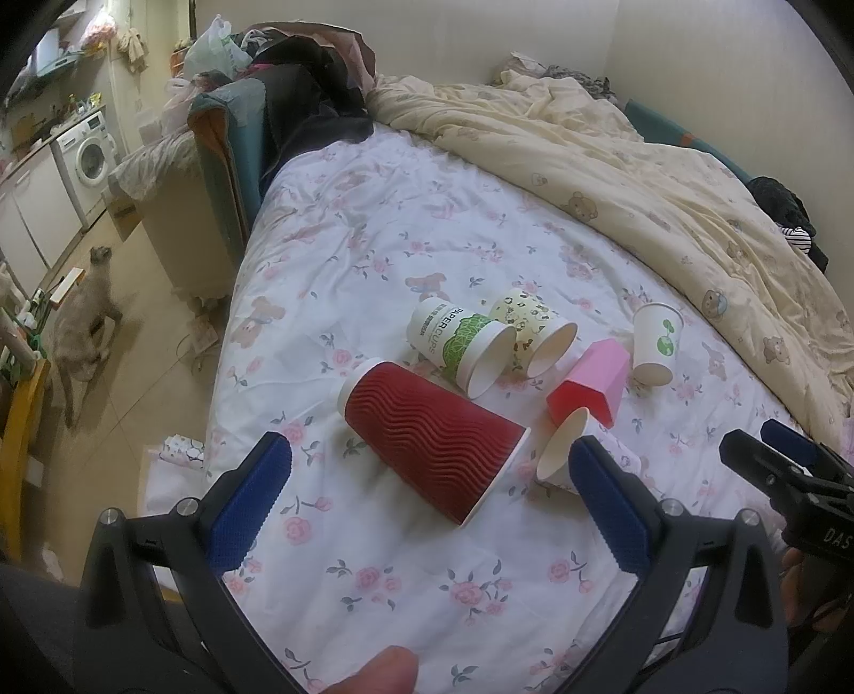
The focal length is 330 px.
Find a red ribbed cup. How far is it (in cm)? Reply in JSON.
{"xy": [449, 447], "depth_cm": 19.5}
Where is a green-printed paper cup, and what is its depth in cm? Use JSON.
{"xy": [469, 345], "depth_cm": 26.0}
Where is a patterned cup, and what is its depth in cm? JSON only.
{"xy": [544, 336], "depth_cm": 27.9}
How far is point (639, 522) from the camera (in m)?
0.061
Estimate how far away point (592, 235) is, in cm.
49.2
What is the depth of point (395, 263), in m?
0.398
